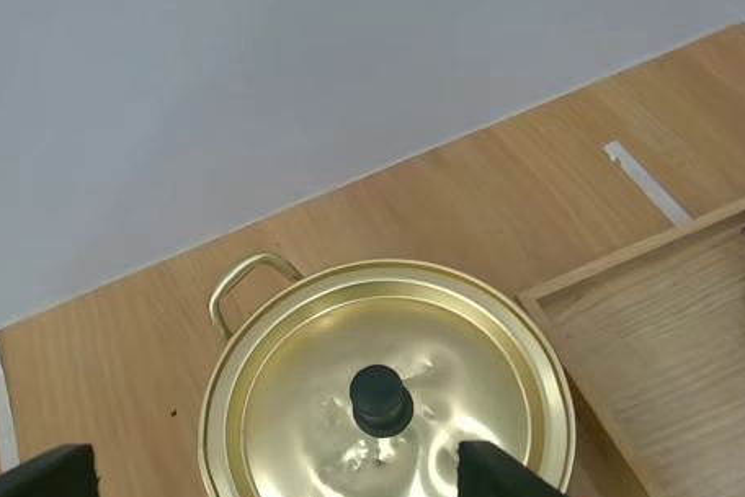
1. width check, the small black knob vs 6 cm: is it wider
no
2. What depth does the camera see the small black knob at?
26.4 cm
